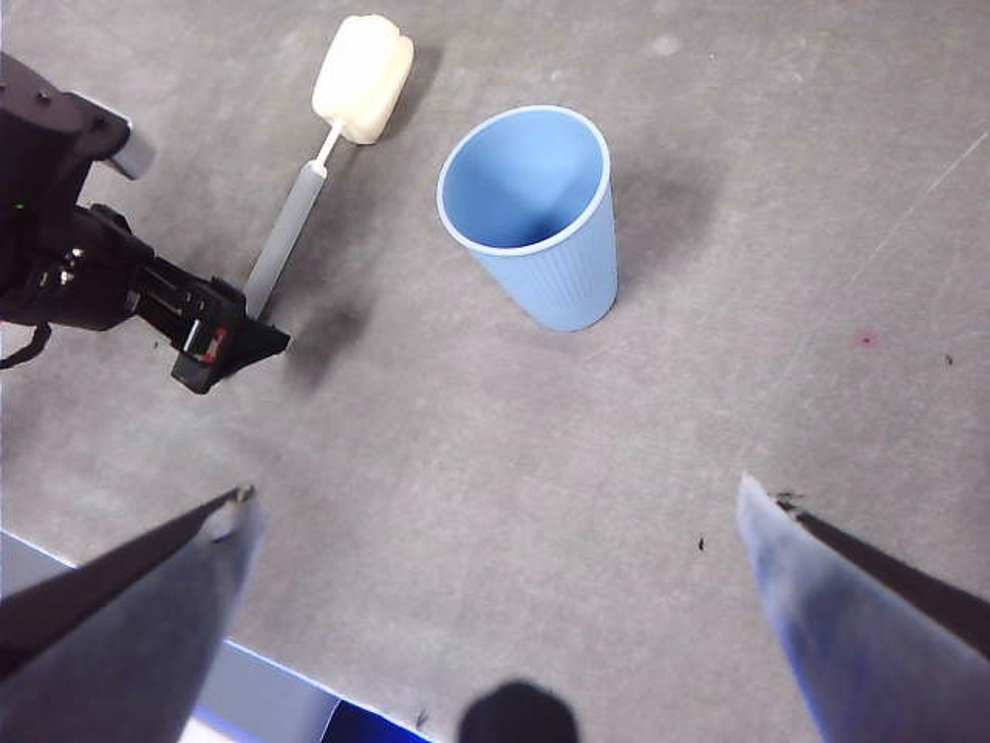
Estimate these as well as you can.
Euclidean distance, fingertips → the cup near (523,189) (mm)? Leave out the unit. 277
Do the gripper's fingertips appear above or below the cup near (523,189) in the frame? below
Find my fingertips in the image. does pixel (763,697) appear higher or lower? lower
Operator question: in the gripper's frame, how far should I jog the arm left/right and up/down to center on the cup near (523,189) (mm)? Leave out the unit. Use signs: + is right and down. (10, -26)
